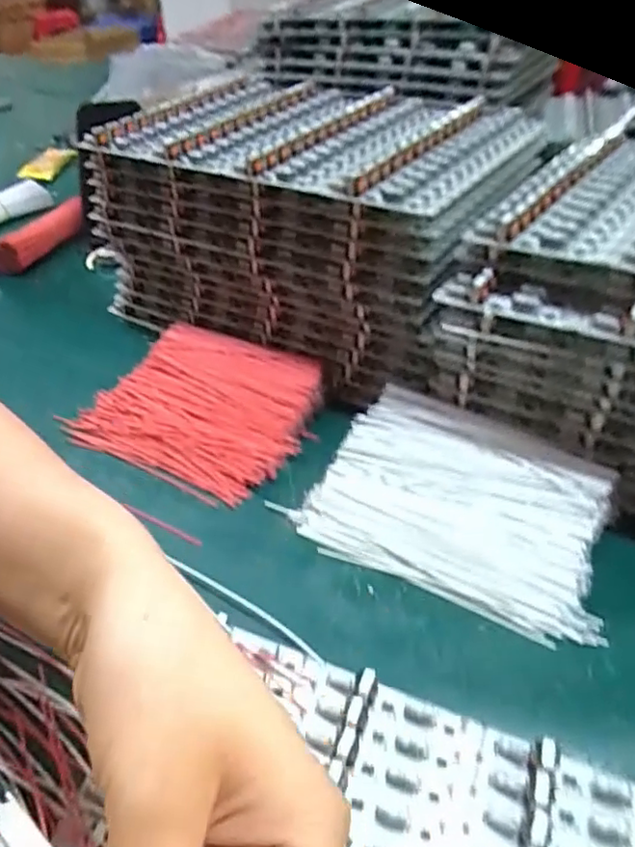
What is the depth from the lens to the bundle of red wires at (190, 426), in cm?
46.6
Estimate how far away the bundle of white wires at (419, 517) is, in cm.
36.3
